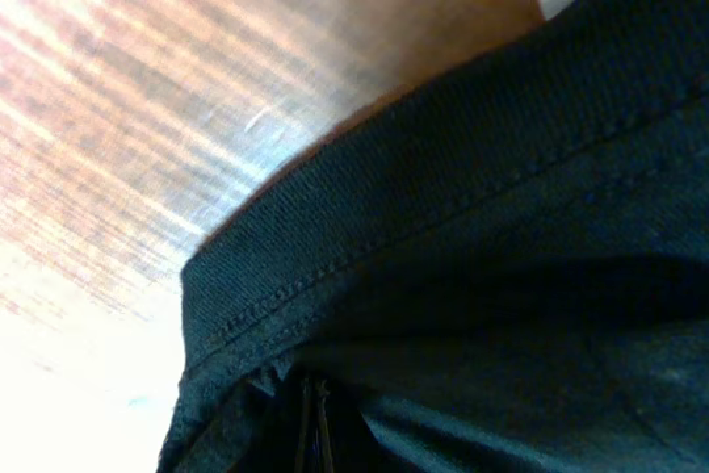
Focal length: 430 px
Self-check: in my camera frame, up or down to aim at the black garment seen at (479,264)? Answer: Up.
For alignment with the black garment, would you move the gripper left or right? Answer: Right.
Distance of the black garment from the lens? Answer: ~7.9 centimetres.
